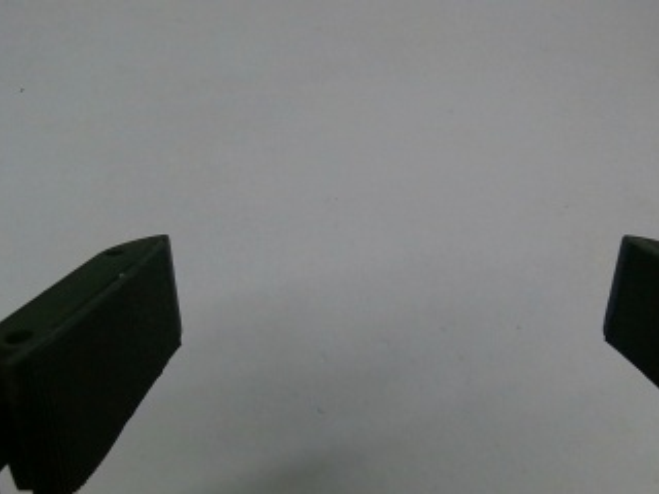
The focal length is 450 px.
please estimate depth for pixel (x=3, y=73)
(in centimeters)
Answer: ~23.3 centimeters
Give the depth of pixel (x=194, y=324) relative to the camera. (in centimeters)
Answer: ~15.8 centimeters
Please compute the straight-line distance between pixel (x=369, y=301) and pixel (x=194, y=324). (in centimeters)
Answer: ~6.2 centimeters
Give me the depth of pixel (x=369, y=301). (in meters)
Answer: ~0.165 meters
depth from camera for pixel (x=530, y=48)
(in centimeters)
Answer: ~27.5 centimeters
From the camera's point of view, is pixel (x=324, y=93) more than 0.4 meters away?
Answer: nope
